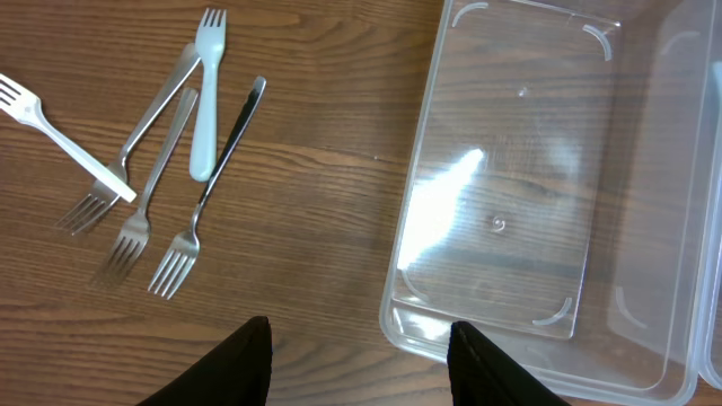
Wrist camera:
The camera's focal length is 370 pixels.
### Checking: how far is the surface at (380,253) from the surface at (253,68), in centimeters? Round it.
20 centimeters

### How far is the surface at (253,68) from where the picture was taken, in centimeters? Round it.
33 centimeters

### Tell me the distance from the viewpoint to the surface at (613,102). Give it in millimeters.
326 millimeters

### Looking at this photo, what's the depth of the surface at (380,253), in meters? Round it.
0.31 meters

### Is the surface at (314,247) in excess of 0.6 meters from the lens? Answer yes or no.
No

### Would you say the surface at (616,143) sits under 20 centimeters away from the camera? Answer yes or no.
No

